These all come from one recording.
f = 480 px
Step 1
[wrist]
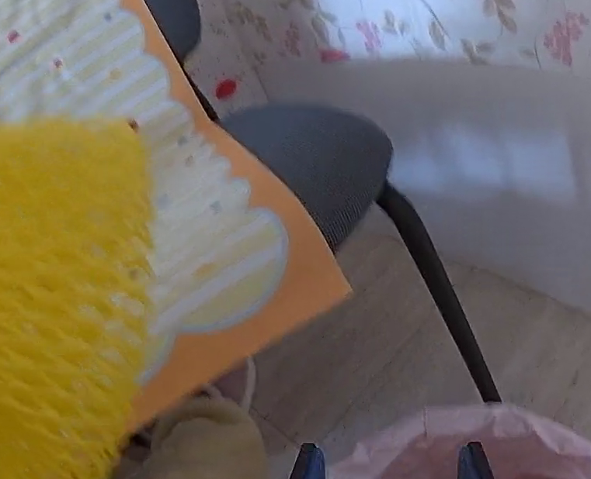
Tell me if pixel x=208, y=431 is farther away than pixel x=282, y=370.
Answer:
no
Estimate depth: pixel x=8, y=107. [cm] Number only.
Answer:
50.3
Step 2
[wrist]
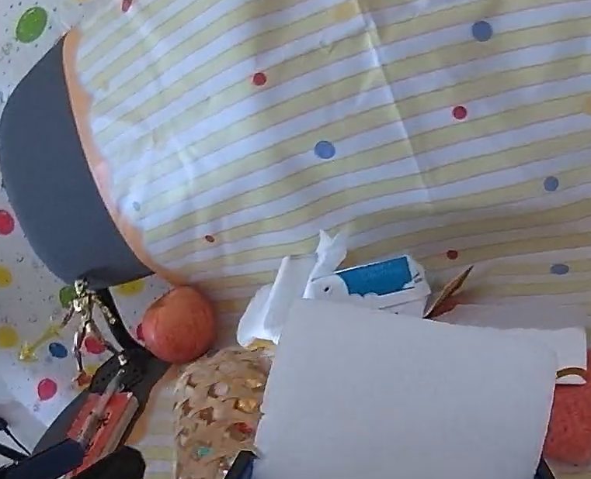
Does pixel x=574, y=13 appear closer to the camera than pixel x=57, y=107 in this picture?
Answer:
yes
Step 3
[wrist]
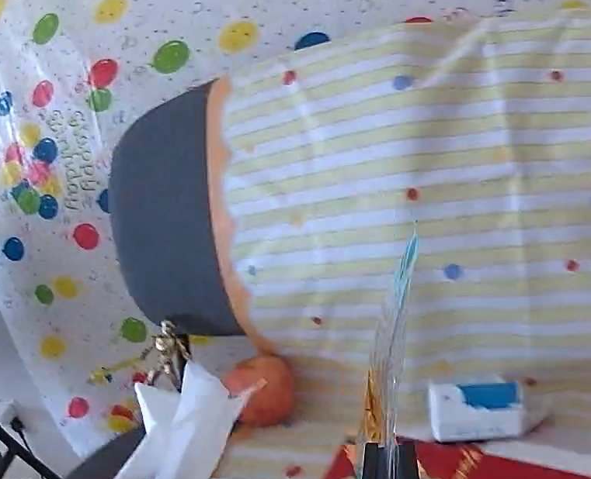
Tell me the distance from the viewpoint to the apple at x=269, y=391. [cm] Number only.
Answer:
45.9
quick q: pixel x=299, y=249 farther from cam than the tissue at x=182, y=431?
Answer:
yes
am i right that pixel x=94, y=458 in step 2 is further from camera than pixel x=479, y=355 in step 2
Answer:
yes
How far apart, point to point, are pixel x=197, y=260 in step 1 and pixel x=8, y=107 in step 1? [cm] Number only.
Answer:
39.8
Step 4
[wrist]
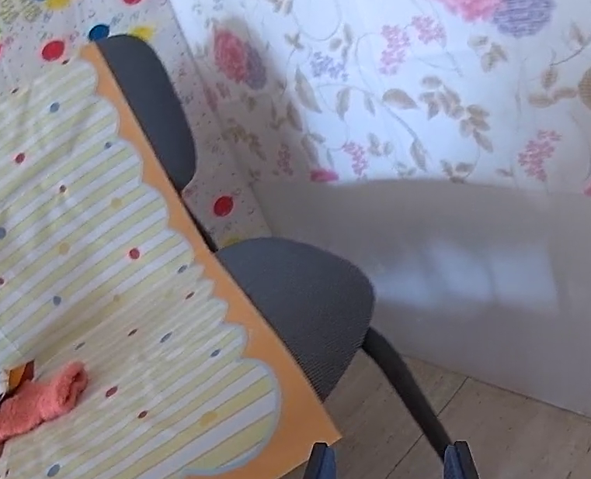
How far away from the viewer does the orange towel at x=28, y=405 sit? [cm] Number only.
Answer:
44.2
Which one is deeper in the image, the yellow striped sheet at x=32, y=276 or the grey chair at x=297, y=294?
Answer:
yellow striped sheet
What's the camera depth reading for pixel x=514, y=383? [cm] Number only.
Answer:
74.8
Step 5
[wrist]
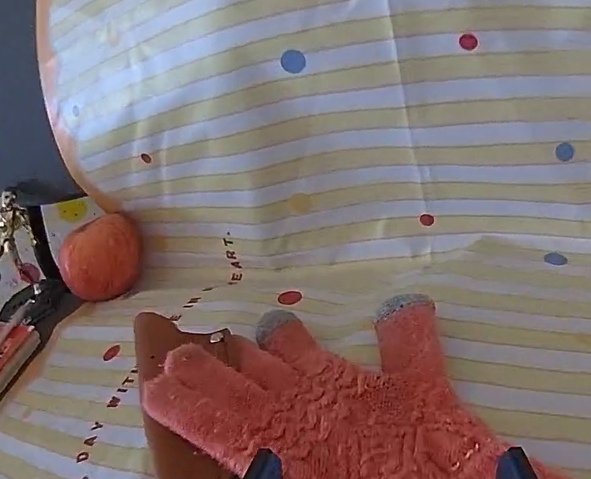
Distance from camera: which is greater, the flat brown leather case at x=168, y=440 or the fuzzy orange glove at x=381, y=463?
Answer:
flat brown leather case
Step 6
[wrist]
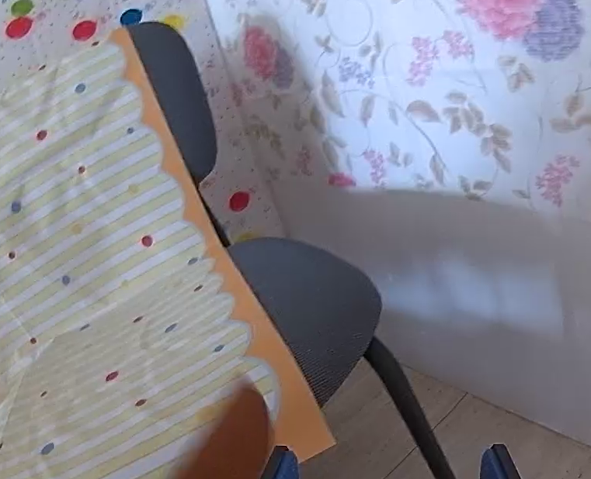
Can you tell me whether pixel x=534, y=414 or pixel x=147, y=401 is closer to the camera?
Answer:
pixel x=147, y=401
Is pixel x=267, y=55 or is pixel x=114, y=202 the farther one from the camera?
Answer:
pixel x=267, y=55
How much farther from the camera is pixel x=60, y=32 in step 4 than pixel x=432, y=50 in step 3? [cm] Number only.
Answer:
39.0
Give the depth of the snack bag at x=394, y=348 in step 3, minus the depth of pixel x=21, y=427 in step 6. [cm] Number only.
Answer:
-24.6
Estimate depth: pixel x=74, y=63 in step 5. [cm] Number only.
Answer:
33.8
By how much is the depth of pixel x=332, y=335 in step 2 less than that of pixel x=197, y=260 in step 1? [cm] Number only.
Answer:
19.9
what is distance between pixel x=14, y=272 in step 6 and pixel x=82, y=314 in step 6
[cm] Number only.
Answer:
11.3
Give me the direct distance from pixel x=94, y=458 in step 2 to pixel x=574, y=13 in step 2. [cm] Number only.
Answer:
51.6
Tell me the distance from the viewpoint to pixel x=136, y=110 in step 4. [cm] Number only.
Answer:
60.1
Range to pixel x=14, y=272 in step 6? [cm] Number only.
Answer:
55.3
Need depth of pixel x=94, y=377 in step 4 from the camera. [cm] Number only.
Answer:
46.7
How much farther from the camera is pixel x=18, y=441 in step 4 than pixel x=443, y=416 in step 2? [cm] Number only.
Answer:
30.6
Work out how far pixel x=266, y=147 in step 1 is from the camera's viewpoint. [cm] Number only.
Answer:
40.9
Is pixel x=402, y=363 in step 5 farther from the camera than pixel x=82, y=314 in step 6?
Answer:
no
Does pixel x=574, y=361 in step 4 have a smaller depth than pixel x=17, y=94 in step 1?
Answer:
no
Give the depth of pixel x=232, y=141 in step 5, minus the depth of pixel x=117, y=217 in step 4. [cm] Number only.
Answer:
-29.4
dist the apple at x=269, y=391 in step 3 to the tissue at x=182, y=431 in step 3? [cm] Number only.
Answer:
28.1
